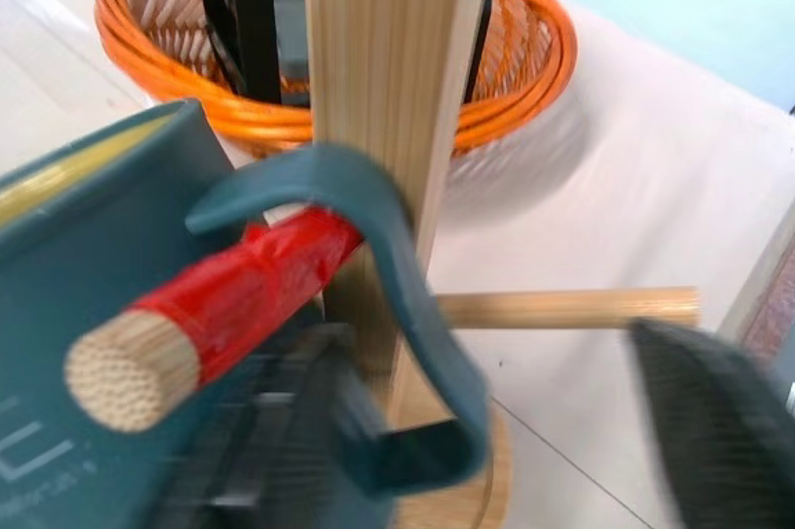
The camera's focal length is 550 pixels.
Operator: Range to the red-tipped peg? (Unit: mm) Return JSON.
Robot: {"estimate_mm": 71}
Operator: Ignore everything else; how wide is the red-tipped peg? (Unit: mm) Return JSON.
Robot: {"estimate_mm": 13}
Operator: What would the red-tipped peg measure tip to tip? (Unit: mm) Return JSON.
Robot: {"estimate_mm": 45}
